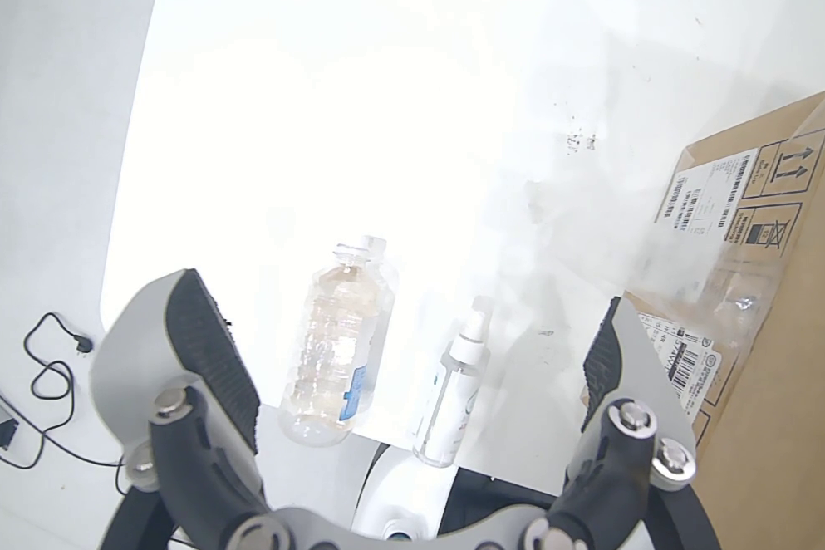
What would a ruler say the white spray bottle is, lengthwise in centimetres?

About 15.4 centimeters.

For a 2 centimeters opening, is the white spray bottle narrow enough?

Nope.

Which of these two is further from the camera: the box, the white spray bottle?

The white spray bottle.

